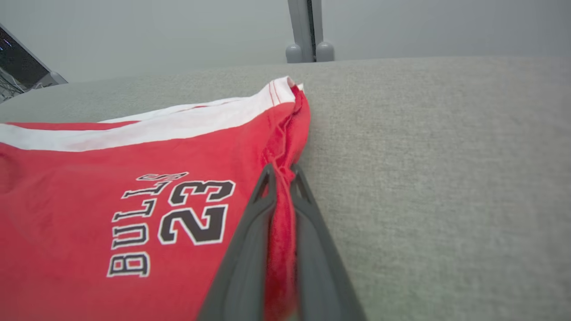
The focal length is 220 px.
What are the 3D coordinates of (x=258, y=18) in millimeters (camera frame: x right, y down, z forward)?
(-52, -287, 446)

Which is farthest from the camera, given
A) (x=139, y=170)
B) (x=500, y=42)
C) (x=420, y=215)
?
(x=500, y=42)

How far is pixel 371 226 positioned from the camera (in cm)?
10.7

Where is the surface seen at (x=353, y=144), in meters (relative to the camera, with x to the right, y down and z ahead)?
(0.045, -0.008, 0.140)

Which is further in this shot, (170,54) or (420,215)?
(170,54)

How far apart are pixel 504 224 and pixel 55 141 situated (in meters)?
0.312

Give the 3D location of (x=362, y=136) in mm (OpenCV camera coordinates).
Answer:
(52, -14, 143)

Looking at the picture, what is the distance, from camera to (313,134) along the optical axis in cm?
15.2

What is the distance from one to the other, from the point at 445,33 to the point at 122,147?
0.515 meters

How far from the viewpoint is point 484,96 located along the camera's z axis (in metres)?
0.148

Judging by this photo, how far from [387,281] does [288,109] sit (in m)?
0.102

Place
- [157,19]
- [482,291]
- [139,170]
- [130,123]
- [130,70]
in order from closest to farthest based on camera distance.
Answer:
[482,291] → [139,170] → [130,123] → [157,19] → [130,70]

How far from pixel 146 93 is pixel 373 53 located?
1.377 feet

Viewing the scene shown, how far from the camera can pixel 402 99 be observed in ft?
0.525

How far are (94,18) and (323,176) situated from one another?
2.490 feet

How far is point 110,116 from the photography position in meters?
0.231

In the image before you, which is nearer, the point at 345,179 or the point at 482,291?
the point at 482,291

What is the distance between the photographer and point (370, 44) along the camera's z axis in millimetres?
433

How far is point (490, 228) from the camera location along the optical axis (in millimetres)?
97

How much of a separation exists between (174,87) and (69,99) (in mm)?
182

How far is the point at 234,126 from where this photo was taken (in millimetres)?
152

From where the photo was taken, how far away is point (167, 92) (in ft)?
0.785
